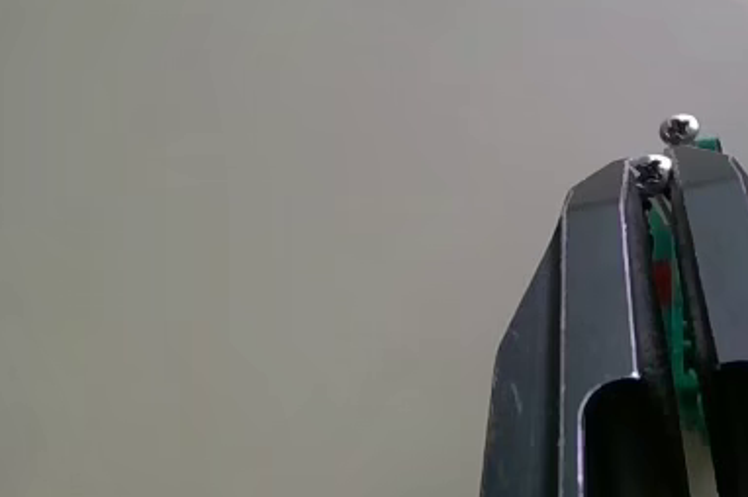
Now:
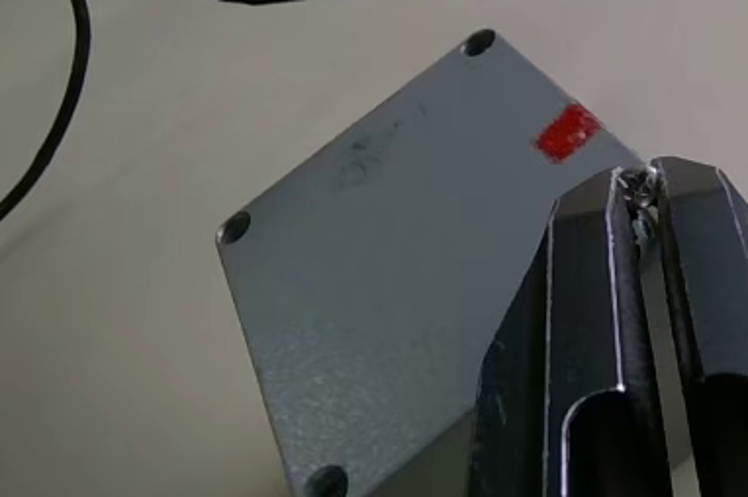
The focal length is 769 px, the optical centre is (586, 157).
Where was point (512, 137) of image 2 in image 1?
out of view
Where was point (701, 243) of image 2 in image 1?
on the gripper
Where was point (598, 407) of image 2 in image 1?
on the gripper
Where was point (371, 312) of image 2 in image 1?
out of view
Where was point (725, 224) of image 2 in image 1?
on the gripper
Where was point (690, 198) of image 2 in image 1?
on the gripper
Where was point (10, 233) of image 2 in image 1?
out of view
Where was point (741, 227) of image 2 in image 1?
on the gripper
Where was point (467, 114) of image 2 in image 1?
out of view
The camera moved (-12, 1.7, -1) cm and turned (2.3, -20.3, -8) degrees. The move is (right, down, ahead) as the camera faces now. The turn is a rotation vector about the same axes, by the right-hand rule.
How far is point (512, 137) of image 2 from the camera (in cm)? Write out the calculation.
Match in image 1: out of view, so can't triangulate
Depth ≈ 14.2 cm
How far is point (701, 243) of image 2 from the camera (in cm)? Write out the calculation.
Match in image 1: it moves with the camera, so can't triangulate
Depth ≈ 7.5 cm
